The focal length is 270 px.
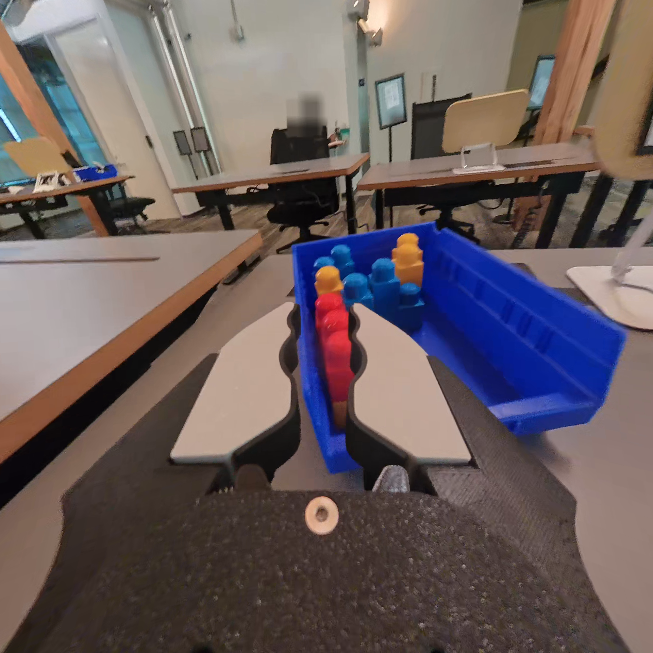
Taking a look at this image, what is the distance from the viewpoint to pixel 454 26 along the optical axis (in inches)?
186.94

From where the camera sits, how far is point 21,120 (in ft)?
14.123

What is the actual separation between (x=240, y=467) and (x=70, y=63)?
6316 millimetres

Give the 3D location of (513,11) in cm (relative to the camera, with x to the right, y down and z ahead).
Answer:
(307.0, -518.6, 450.9)

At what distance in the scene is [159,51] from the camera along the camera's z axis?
384.5 centimetres

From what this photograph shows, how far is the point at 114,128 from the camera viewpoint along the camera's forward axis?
4164 mm

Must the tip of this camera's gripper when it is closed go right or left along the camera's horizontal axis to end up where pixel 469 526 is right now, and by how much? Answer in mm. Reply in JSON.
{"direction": "right", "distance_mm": 26}

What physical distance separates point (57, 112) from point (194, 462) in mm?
6596

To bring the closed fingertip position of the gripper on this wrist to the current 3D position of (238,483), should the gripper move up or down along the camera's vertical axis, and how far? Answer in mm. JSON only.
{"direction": "down", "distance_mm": 42}

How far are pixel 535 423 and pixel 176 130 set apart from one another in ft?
18.743

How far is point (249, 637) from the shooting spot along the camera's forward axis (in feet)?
0.120

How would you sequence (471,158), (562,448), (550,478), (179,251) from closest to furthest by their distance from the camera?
(550,478) → (562,448) → (179,251) → (471,158)

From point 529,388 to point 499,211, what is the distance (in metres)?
3.381

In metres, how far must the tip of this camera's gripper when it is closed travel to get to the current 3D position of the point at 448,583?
0.115

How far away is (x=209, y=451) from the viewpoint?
0.063 metres

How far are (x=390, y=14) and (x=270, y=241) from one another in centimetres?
521.9

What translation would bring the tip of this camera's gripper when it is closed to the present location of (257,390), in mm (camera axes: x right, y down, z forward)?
(-19, 28, -65)

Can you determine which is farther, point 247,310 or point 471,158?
point 471,158

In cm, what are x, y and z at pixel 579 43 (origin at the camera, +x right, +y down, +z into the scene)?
(156.1, -174.5, 169.1)

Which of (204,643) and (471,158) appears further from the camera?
(471,158)

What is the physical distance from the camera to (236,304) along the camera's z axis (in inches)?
19.28

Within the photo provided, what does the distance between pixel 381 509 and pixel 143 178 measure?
19.359 feet

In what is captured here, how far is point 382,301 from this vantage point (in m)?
0.333

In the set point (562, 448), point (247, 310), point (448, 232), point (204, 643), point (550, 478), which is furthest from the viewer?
point (247, 310)

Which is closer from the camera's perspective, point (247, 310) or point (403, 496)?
point (403, 496)

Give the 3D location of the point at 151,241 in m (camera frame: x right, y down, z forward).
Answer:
(-0.435, -0.211, 0.680)

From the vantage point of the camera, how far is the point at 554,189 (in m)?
1.329
